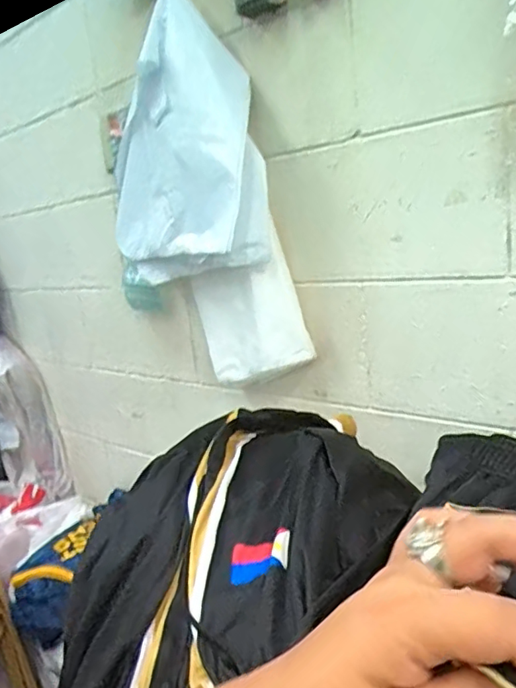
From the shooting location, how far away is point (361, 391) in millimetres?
865

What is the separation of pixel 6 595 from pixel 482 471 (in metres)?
1.034

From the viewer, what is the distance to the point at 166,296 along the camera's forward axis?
1.058 m

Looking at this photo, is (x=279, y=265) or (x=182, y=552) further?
(x=279, y=265)

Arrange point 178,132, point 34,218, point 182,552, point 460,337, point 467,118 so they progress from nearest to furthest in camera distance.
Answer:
point 182,552 < point 467,118 < point 460,337 < point 178,132 < point 34,218

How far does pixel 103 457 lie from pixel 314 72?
1073 millimetres

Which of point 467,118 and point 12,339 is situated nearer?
point 467,118

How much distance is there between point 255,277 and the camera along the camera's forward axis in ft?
2.803

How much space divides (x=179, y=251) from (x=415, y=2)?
50.9cm

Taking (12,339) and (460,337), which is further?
(12,339)

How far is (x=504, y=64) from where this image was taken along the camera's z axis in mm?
614

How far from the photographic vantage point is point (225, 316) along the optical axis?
3.135 feet

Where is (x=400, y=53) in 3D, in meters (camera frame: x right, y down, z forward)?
(0.193, -0.393, 0.703)

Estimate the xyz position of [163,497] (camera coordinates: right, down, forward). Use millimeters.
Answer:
(-86, 139, 484)

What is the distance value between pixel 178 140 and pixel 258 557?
645 millimetres

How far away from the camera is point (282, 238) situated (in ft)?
2.774

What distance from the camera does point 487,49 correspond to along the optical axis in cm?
63.0

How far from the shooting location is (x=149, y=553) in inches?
17.63

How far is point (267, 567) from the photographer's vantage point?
41.0 centimetres

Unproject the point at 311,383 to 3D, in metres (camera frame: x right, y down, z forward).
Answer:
(0.093, 0.068, 0.923)

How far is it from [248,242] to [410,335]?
29.0cm

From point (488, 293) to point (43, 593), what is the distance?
3.350 ft

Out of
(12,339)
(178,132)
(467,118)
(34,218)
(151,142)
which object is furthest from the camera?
(12,339)
